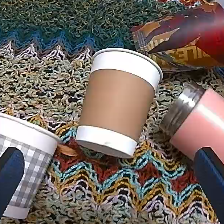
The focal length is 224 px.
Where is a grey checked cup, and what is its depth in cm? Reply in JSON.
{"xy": [37, 166], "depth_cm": 17.6}
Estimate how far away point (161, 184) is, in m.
0.199
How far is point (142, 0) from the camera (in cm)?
32.4
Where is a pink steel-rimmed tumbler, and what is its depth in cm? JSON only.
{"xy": [222, 132], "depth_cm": 16.1}
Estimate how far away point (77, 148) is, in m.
0.228
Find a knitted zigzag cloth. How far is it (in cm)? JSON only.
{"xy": [69, 5], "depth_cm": 33.3}
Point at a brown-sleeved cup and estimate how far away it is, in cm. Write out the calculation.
Location: (117, 103)
Edges: (85, 93), (148, 110)
Span in pixels = sqrt((148 - 85)^2 + (110 - 93)^2) = 65 px
True span ≈ 5.7 cm
Depth = focal length * true span / span in pixels = 224 * 5.7 / 65 = 19.6 cm
